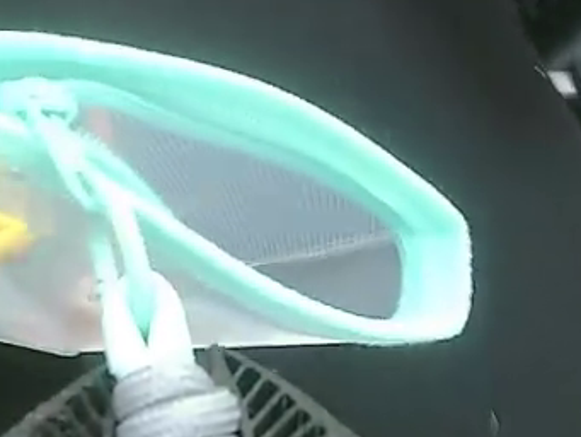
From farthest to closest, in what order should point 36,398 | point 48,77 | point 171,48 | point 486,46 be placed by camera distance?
point 486,46, point 171,48, point 36,398, point 48,77

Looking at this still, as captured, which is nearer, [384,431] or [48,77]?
[48,77]

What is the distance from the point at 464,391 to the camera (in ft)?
1.372

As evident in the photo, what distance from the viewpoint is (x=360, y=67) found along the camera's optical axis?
455 mm

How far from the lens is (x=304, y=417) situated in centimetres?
11.0

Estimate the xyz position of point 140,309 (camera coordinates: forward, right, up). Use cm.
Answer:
(12.5, -2.5, -1.5)

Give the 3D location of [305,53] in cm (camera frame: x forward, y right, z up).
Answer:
(44.0, 0.8, 9.2)

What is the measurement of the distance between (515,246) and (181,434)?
0.389 m

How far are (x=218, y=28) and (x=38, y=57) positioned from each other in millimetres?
288

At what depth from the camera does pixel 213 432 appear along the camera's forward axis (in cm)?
10.7

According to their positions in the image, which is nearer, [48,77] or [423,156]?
[48,77]

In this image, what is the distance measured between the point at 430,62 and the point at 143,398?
405 millimetres

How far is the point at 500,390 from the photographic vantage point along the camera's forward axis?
429 mm

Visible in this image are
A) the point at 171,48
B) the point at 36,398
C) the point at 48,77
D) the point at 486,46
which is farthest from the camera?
the point at 486,46

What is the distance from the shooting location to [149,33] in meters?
0.399

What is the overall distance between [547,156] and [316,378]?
223 millimetres

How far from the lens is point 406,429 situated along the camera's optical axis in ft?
1.297

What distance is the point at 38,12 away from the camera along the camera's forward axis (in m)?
0.374

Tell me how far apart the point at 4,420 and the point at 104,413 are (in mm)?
227

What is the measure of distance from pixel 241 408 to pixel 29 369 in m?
0.236

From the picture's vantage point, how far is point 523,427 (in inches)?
16.86

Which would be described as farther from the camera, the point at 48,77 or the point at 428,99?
the point at 428,99

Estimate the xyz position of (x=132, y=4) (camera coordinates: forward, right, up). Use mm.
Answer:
(400, -82, 110)
